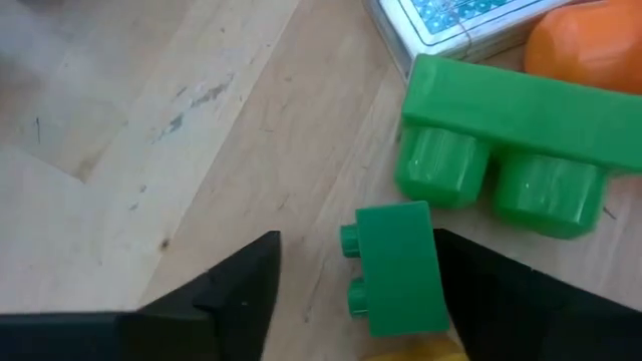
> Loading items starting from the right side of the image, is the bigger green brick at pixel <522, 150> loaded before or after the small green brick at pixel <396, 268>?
Before.
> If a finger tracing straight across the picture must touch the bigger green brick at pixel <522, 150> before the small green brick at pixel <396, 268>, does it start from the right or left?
Right.
